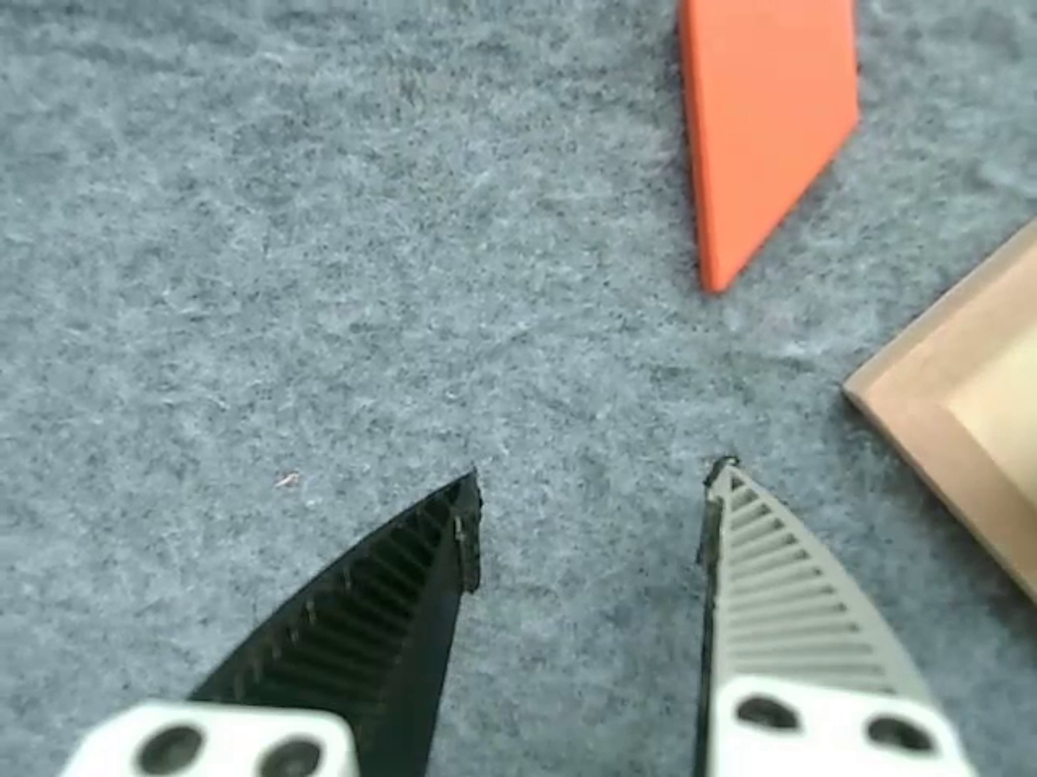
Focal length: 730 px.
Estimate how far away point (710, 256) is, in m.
0.121
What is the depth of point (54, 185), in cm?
13.3
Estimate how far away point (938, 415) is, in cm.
12.4
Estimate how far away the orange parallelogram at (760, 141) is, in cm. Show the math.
True span ~ 2.4 cm
Edges: (691, 146), (846, 137)
Apparent span = sqrt((846 - 691)**2 + (146 - 137)**2) = 155 px
Distance = focal length * true span / apparent span = 730 * 2.4 / 155 = 11.3 cm
